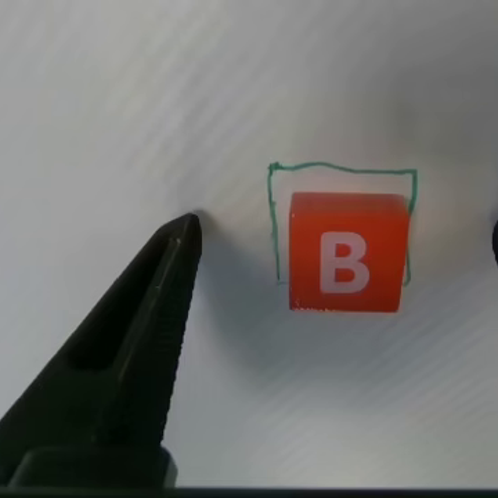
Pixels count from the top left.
Operator: Is the block at x=349, y=227 more than 3 inches wide from edge to edge?
Robot: no
Operator: Which way, right or left, should the block at x=349, y=227 be shifted to be centred horizontally in the image?
Robot: left
Operator: how far and which way, in camera directions (left/right, up/down, forward/back), is the block at x=349, y=227 from the green drawn square at x=275, y=166?
Robot: right: 0.7 inches / down: 0.7 inches / back: 0.3 inches
